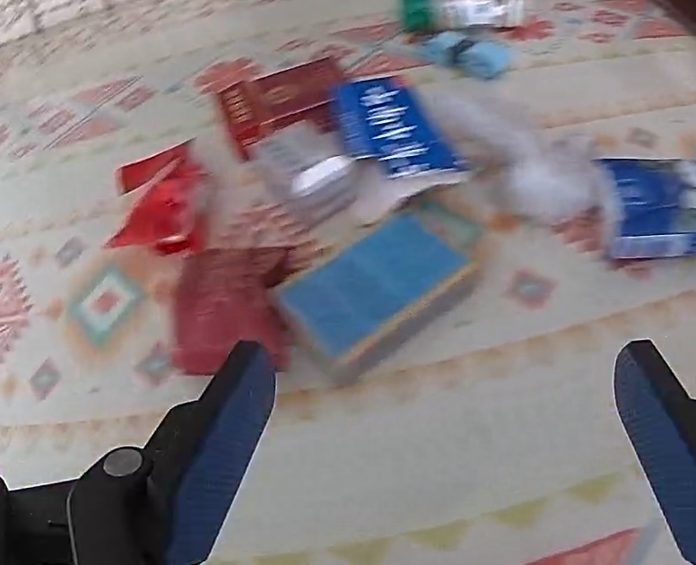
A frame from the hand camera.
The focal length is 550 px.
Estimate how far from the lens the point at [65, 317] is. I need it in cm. 28.8 centimetres
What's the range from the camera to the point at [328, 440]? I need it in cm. 22.7 centimetres
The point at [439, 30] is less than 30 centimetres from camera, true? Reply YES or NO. NO
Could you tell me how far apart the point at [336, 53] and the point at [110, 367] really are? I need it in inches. 11.5 inches
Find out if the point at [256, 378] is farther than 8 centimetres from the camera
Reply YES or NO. YES
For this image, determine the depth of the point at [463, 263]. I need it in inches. 9.8 inches
